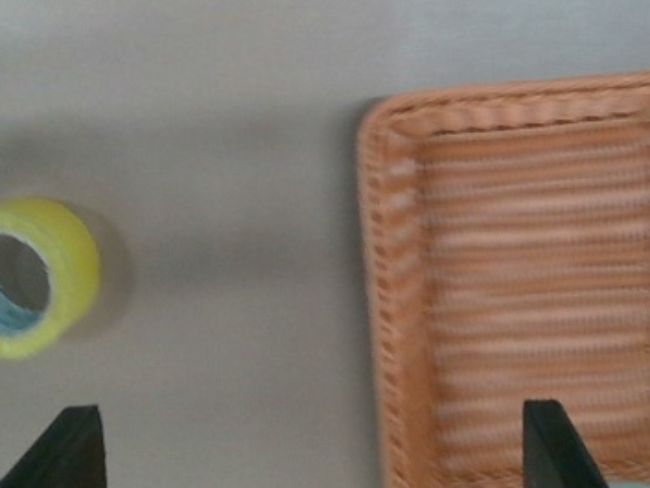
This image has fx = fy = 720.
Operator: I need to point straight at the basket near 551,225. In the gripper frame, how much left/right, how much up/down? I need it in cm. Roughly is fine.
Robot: You'd move 15 centimeters right and 3 centimeters down.
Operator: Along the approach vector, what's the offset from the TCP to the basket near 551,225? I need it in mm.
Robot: Estimated 357 millimeters.
